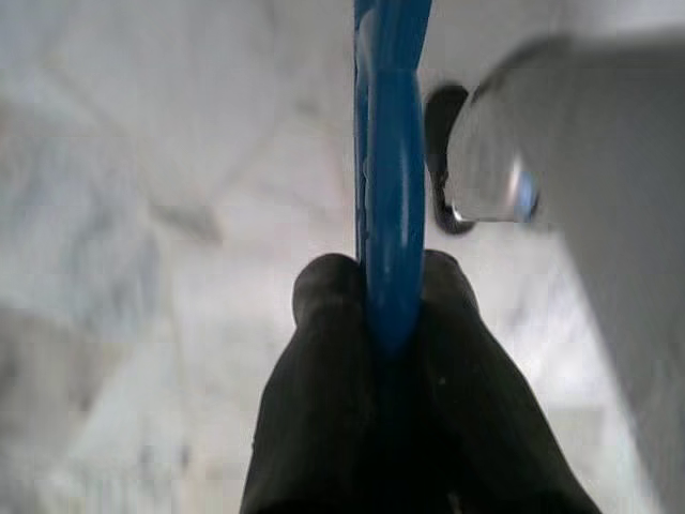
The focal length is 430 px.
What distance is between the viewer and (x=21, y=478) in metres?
0.812

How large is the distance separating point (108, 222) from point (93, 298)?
13.0 cm

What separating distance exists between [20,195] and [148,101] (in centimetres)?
25.6

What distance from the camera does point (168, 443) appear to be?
0.730m

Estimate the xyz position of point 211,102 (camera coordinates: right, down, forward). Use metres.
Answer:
(-0.185, -0.217, 0.583)

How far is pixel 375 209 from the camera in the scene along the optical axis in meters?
0.069

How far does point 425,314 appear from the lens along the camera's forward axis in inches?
2.80

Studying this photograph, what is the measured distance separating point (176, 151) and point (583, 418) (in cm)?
71.3

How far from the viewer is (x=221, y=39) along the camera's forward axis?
22.12 inches

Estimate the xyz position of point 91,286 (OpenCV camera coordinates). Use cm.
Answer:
(-40.3, 3.9, 67.2)

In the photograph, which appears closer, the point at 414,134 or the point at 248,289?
the point at 414,134

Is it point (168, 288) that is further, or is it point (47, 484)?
point (47, 484)

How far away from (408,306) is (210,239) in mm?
606

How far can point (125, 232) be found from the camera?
2.116 ft

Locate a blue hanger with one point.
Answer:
(392, 160)

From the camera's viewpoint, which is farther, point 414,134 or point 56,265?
point 56,265

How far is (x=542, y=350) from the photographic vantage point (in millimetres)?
625

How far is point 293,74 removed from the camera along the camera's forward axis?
0.563m
